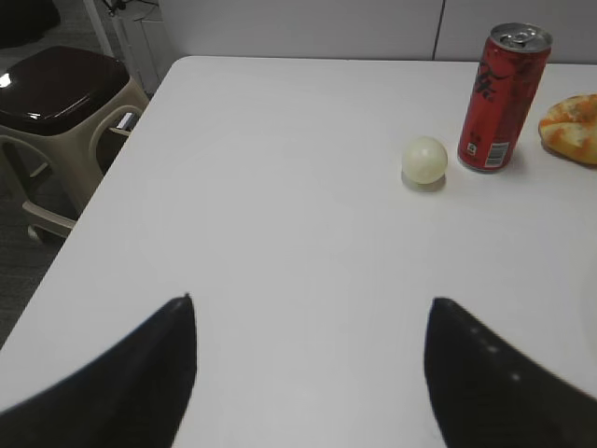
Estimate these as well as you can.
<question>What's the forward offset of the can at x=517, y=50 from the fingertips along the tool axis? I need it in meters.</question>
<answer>0.320 m forward.</answer>
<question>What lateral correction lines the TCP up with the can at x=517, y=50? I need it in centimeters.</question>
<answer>Around 18.3 cm to the right.</answer>
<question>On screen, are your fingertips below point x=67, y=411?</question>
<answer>No.</answer>
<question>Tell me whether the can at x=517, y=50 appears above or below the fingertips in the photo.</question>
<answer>In the photo, the can at x=517, y=50 is above the fingertips.</answer>
